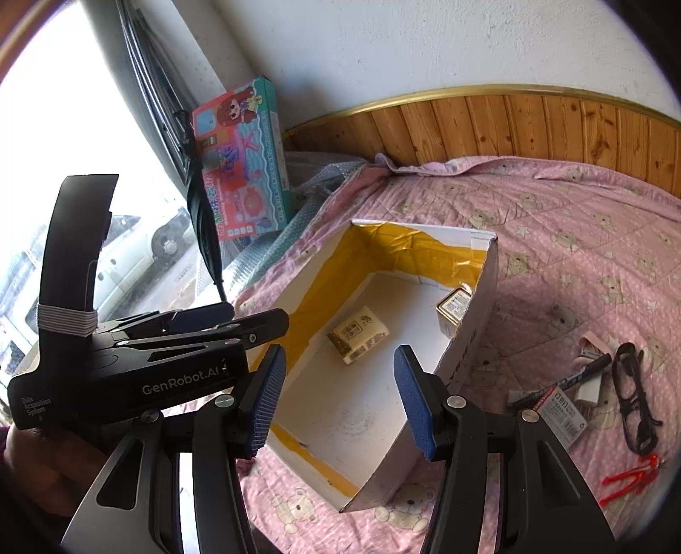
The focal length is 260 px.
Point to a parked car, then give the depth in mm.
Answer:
(136, 252), 3299 mm

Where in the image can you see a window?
(64, 128)

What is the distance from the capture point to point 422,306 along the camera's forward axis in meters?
0.379

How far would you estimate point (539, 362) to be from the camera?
23.7cm

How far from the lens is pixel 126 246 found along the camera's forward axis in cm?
314.0

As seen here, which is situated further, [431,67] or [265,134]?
[265,134]

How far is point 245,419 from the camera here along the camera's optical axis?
0.225ft

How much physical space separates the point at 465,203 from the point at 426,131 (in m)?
0.241

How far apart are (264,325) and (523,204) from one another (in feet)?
1.710

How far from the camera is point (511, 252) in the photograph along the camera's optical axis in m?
0.363

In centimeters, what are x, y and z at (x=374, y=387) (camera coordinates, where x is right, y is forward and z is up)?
(4.8, 32.1, -13.6)

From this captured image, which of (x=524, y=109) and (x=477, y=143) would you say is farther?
(x=477, y=143)

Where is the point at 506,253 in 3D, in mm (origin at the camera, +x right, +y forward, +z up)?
(278, 366, 48)

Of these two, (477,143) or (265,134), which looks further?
(265,134)

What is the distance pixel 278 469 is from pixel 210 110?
939mm

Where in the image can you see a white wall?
(426, 43)

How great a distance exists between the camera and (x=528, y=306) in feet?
0.961

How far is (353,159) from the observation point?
2.350ft

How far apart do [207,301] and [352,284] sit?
0.451 m

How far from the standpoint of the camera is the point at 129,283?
10.594 ft
